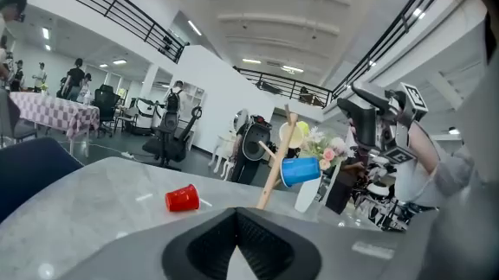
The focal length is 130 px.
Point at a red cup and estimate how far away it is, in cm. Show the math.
Location: (182, 198)
Opposite edges: (165, 201), (199, 196)
Span in pixels = sqrt((199 - 165)^2 + (201 - 196)^2) = 34 px
True span: about 8.5 cm
Distance = focal length * true span / span in pixels = 130 * 8.5 / 34 = 32.5 cm
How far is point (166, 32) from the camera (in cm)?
354.5
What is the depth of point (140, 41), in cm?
280.6
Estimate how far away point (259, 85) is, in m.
5.266
